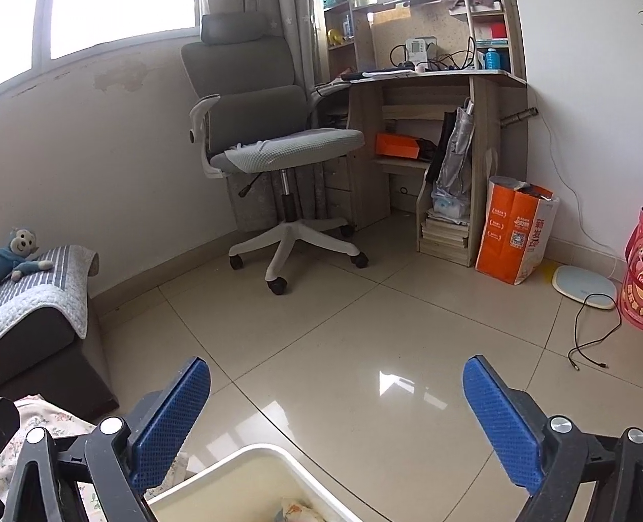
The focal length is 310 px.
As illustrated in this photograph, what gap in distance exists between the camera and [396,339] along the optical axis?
2.647ft

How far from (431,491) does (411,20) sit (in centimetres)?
174.9

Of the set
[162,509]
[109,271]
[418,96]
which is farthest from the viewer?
[418,96]

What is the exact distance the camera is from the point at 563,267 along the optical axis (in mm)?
937

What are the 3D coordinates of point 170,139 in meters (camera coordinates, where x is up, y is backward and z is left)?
(0.508, -1.130, 0.631)

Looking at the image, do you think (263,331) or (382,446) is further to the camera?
(263,331)

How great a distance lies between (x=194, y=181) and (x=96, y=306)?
2.286 feet

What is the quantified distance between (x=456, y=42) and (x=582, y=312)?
3.920 feet

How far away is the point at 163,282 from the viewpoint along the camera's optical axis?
49.93 inches

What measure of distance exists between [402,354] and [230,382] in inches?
17.53

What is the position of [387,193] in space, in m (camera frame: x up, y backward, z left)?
(0.352, -1.572, -0.340)

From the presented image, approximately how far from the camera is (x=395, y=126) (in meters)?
1.413

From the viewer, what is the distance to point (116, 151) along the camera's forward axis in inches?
38.95

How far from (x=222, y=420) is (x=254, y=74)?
4.047 feet

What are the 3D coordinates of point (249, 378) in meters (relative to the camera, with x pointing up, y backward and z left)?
(-0.297, -0.744, 0.186)

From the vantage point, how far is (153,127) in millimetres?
1064

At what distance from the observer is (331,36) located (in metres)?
1.392

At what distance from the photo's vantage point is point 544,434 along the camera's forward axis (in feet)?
0.189

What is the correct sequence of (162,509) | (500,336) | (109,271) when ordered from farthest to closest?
1. (109,271)
2. (500,336)
3. (162,509)

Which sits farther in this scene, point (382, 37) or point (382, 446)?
point (382, 37)

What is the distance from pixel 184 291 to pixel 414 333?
2.925ft

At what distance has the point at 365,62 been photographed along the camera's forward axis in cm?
137.1

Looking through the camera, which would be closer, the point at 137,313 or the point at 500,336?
the point at 500,336
